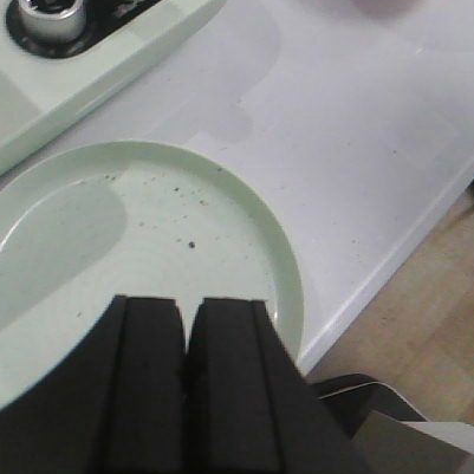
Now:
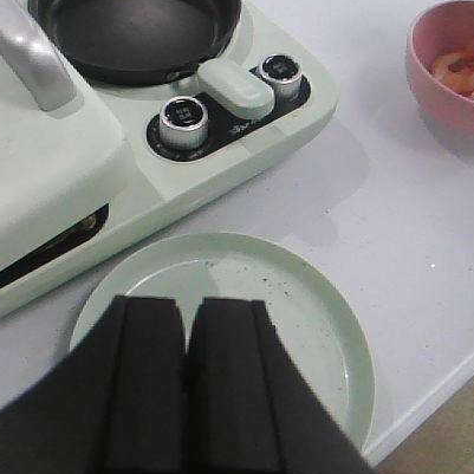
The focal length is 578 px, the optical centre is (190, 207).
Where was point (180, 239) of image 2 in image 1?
[70, 155]
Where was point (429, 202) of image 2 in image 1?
[348, 78]
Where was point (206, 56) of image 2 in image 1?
out of view
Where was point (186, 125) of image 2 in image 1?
[56, 12]
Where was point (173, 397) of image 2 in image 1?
on the gripper
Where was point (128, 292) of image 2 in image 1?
[15, 226]
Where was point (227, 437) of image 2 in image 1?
on the gripper
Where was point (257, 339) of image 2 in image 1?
on the gripper
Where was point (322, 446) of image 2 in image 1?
on the gripper
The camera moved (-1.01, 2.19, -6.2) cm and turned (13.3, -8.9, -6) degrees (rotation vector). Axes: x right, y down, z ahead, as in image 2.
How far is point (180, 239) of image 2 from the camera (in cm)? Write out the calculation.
In image 1: (70, 155)
Lens distortion: small
Corrected for the turn = (70, 155) rotated by (-13.3, 8.9, 6) degrees = (160, 282)
Disparity in y = 282 - 239 = 43 px
Pixels from centre = 282 - 207 = 75 px
Depth = (focal length × move down - pixels from centre × move ahead) / disparity = (578 × 2.19 - 75 × (-6.2)) / 43 = (1265.82 - (-465)) / 43 = 1730.82 / 43 = 40.3 cm
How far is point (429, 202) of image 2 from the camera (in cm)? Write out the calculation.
In image 1: (348, 78)
Lens distortion: small
Corrected for the turn = (348, 78) rotated by (-13.3, 8.9, 6) degrees = (451, 233)
Disparity in y = 233 - 202 = 31 px
Pixels from centre = 233 - 207 = 26 px
Depth = (focal length × move down - pixels from centre × move ahead) / disparity = (578 × 2.19 - 26 × (-6.2)) / 31 = (1265.82 - (-161.2)) / 31 = 1427.02 / 31 = 46.0 cm
